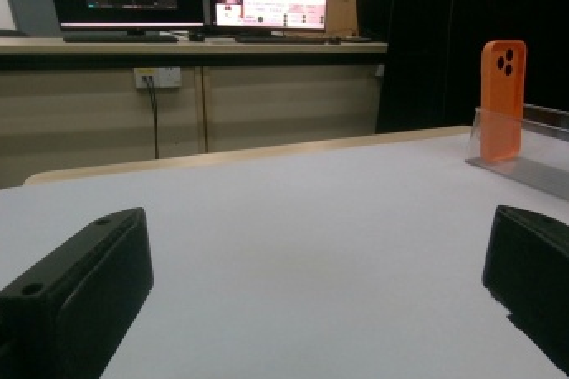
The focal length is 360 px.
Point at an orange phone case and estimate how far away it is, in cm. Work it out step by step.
Position in the image: (503, 55)
Endpoints: (501, 160), (504, 40)
Size in the image = √((504 - 501)² + (160 - 40)²) = 120 px
Real size ≈ 15.4 cm
Depth = focal length × real size / size in the image = 360 × 15.4 / 120 = 46.2 cm
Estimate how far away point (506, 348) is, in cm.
20.7
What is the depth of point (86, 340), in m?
0.066
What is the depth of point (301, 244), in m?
0.299
